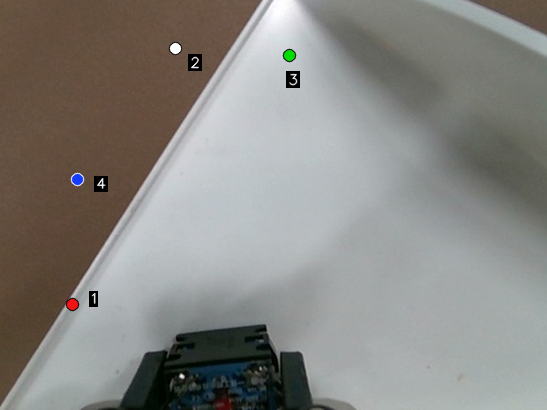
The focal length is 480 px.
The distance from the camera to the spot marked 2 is 23.1 centimeters.
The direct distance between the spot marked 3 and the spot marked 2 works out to 9.4 centimeters.
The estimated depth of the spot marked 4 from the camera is 23.4 centimeters.
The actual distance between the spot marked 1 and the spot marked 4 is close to 9.3 centimeters.
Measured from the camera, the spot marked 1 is 15.9 centimeters away.
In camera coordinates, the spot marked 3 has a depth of 15.8 centimeters.
